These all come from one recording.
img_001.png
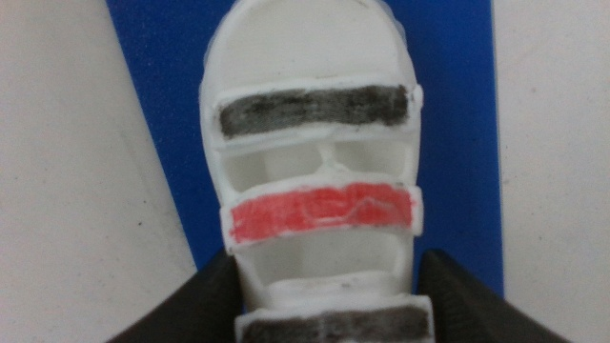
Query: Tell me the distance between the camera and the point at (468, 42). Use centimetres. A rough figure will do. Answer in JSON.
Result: {"result_cm": 13}
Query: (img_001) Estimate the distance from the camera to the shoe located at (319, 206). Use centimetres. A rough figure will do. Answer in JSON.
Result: {"result_cm": 9}
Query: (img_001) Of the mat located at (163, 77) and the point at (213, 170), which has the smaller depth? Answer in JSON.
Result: {"result": "point at (213, 170)"}
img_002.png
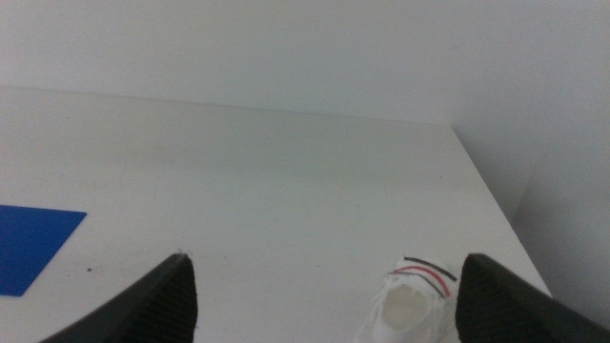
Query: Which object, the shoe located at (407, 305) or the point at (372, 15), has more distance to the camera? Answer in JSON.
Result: {"result": "point at (372, 15)"}
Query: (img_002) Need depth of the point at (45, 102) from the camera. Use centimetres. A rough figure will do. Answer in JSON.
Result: {"result_cm": 60}
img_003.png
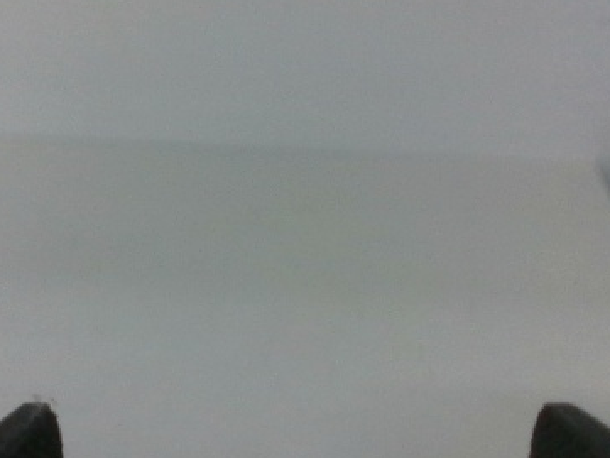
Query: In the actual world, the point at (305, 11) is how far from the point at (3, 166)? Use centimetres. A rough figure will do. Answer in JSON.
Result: {"result_cm": 26}
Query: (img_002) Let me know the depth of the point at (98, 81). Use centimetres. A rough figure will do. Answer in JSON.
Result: {"result_cm": 62}
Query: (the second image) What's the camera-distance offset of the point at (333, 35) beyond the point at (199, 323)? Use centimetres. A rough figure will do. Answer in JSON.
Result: {"result_cm": 29}
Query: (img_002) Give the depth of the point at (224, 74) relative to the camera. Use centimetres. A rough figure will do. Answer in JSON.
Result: {"result_cm": 61}
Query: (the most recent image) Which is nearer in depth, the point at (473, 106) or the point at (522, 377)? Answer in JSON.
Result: {"result": "point at (522, 377)"}
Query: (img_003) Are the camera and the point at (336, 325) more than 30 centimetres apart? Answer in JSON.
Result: {"result": true}
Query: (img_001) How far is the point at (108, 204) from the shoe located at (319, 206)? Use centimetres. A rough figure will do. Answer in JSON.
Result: {"result_cm": 8}
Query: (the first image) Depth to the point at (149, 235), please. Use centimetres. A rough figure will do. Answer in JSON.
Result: {"result_cm": 14}
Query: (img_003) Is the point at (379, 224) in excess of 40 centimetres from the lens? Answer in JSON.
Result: {"result": true}
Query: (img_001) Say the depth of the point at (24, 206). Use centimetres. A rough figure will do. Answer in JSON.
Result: {"result_cm": 14}
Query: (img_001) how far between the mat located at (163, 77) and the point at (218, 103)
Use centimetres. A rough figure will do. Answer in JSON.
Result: {"result_cm": 5}
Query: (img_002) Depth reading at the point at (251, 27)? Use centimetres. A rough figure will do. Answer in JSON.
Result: {"result_cm": 58}
